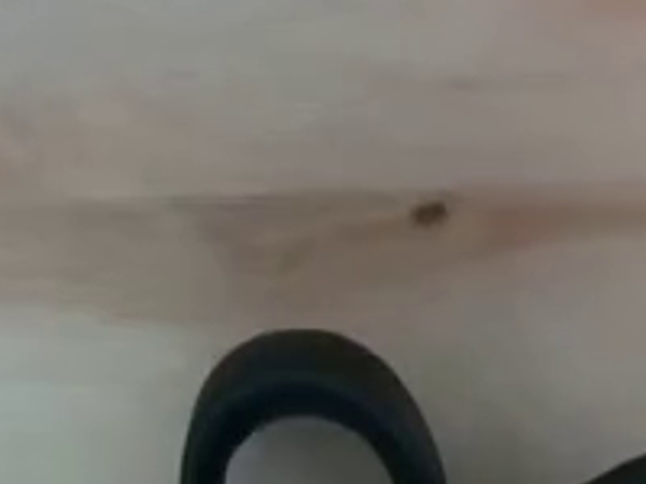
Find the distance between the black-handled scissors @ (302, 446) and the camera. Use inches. 4.4 inches.
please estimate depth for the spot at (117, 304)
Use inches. 4.5 inches.
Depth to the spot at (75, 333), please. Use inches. 4.5 inches.
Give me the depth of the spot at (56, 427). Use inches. 4.5 inches.
